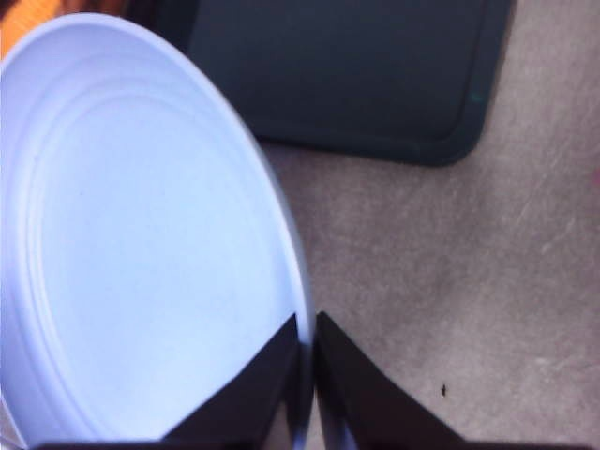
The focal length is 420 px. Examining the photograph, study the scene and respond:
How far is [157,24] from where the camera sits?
32.8cm

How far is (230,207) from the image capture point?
0.448 feet

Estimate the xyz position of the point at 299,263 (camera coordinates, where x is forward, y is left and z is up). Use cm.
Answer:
(10.1, 0.2, -1.0)

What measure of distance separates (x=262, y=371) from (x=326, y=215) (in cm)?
17.7

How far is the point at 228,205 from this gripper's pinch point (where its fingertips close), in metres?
0.047

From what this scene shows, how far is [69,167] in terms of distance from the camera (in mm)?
182

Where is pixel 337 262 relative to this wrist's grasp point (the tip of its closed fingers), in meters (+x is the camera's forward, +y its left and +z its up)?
(0.126, -0.017, 0.006)

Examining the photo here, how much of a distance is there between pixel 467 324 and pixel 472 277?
0.081 ft

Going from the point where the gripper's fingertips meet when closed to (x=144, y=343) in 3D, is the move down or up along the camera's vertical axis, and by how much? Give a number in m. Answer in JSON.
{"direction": "down", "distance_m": 0.019}

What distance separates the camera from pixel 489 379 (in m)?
0.214

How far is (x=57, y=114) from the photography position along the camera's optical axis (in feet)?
0.564

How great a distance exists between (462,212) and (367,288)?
6.7cm

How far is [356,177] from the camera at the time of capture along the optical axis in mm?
256

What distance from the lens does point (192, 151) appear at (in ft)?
0.462

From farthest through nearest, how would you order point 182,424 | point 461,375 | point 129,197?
point 461,375, point 129,197, point 182,424

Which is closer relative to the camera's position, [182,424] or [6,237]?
[182,424]

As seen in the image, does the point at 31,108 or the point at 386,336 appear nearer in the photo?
the point at 31,108

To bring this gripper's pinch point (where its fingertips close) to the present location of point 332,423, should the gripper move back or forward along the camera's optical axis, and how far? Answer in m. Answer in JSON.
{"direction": "back", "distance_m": 0.034}

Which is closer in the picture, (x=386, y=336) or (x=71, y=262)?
(x=71, y=262)

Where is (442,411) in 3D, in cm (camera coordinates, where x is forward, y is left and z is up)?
(21.7, -6.9, -9.6)

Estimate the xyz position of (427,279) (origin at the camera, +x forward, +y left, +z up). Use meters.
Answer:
(0.232, -0.066, -0.031)

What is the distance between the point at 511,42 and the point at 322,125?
11.7cm

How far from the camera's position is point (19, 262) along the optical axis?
0.665 feet

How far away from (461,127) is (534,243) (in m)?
0.073

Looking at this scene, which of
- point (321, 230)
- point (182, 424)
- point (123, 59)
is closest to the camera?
point (182, 424)

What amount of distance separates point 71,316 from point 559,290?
0.234 m

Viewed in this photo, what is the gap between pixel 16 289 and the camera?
0.203 meters
